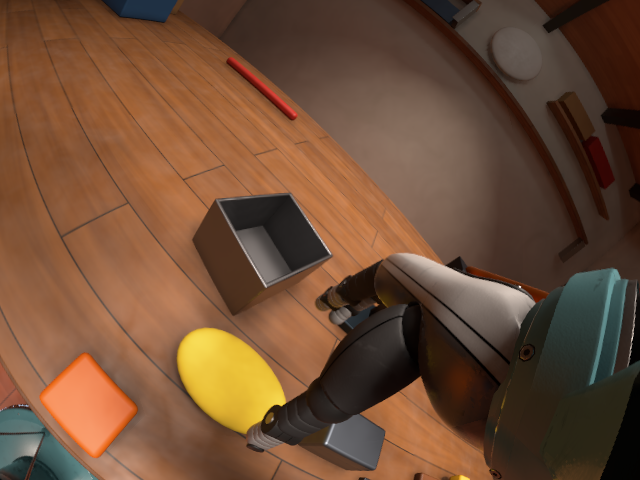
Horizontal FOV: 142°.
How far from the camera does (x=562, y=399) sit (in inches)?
0.88

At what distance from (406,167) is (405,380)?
2609mm

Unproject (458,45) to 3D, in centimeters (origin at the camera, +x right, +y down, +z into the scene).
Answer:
(125.7, -176.6, 164.4)

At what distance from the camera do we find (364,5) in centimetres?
177.8

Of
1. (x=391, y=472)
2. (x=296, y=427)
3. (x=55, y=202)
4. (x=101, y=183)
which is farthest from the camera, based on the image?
(x=391, y=472)

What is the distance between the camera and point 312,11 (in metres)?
1.949

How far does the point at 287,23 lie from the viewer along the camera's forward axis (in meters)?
2.082

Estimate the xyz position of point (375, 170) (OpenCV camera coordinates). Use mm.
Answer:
(568, -712, 2547)

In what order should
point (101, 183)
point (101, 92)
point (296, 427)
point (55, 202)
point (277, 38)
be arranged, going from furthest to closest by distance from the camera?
1. point (277, 38)
2. point (101, 92)
3. point (101, 183)
4. point (55, 202)
5. point (296, 427)

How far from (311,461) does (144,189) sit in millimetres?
396

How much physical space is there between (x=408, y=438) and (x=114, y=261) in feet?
1.624

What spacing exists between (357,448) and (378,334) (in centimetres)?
24.1

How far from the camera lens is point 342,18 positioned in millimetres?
1912

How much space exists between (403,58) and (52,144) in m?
2.623

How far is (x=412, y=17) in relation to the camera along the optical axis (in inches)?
67.02

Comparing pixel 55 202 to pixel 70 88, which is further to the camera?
pixel 70 88

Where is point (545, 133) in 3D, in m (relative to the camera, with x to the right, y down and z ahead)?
(2.223, -1.050, 1.711)

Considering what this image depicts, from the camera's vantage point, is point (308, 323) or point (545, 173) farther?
point (545, 173)

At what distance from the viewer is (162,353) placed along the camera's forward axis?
7.90 inches

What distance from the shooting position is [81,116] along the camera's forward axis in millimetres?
246

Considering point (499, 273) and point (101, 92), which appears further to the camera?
point (499, 273)

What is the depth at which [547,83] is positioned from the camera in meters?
1.478

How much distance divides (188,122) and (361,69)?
2321 mm
